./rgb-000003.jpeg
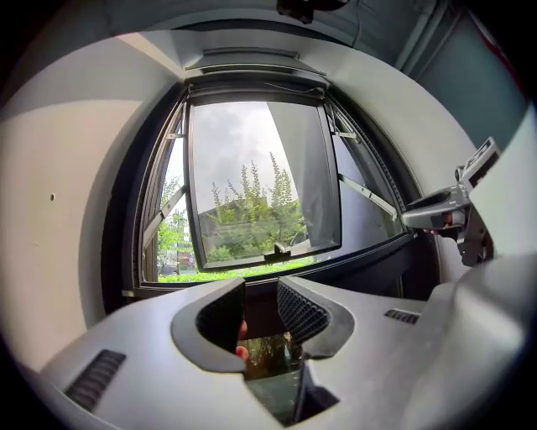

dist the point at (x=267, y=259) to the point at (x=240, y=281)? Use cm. 45.3
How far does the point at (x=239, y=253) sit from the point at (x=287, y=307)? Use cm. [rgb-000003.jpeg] 48.9
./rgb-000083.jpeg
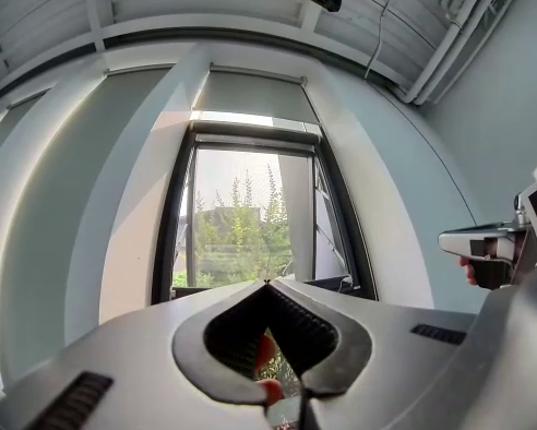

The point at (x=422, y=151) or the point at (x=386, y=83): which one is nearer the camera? point at (x=422, y=151)
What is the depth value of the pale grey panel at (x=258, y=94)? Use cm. 89.0
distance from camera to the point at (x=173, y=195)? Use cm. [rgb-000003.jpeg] 36.2
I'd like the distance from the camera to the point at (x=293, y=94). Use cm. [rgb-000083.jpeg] 98.6
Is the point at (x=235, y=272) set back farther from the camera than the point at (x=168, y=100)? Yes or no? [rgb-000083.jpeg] yes
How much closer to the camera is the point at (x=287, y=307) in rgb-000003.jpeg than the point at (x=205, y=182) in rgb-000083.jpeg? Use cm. 73.7
